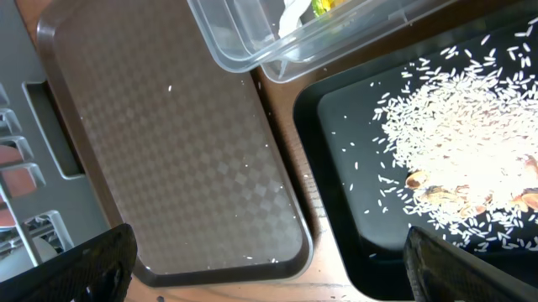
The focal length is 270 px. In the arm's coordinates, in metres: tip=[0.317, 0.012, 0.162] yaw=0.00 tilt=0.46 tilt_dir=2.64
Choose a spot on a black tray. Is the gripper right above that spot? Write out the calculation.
Black tray: pixel (337, 101)
Going straight down, the gripper lands at: (342, 153)
Offset right in the picture: about -0.007 m
Offset up in the picture: about 0.045 m
Picture right, in the arm's axes = (cos(yaw), sin(yaw)) = (cos(0.00), sin(0.00)) = (1.000, 0.000)
Picture up, in the arm's axes = (-sin(yaw), cos(yaw)) = (0.000, 1.000)
Move = offset right * picture right + offset up * picture up = -0.007 * (1.000, 0.000) + 0.045 * (0.000, 1.000) = (-0.007, 0.045) m
Target = tip + move = (0.317, 0.012) + (-0.007, 0.045) = (0.310, 0.057) m
Length of the move = sqrt((-0.007)^2 + 0.045^2) = 0.046 m
Lined up (within 0.02 m)? 0.046 >= 0.02, so no
